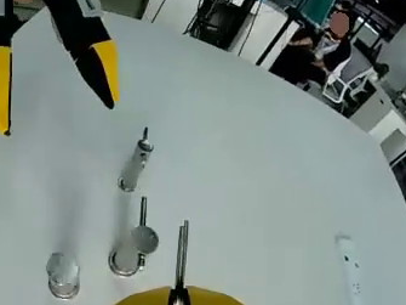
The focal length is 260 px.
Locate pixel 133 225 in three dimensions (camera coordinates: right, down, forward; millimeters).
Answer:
(-63, 68, 226)

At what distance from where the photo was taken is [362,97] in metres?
3.139

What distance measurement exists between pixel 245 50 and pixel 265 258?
2.069 metres

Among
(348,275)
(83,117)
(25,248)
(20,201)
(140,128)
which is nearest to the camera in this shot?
(25,248)

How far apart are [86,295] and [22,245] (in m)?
0.068

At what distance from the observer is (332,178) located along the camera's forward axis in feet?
1.566

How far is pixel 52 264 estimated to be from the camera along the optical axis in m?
0.116

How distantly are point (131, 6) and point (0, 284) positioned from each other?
2934 millimetres

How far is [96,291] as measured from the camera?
17.2cm

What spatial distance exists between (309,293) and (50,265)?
0.986 feet

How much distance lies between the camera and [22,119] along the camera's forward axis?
23.2cm

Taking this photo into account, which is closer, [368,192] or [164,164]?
[164,164]

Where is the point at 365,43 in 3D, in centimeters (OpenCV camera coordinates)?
(315.0, -210.0, 384.1)

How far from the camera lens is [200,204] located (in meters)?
0.278

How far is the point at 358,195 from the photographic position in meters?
0.504

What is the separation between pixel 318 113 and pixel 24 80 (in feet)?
2.199

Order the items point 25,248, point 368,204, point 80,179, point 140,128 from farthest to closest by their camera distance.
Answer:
point 368,204
point 140,128
point 80,179
point 25,248

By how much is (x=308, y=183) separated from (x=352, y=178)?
0.211 m

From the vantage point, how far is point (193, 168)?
1.005 ft

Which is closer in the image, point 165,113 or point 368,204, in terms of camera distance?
point 165,113

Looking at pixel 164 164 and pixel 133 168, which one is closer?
pixel 133 168

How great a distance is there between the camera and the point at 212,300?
0.291 ft

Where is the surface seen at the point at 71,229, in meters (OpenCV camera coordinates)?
(-0.112, 0.065, 0.193)
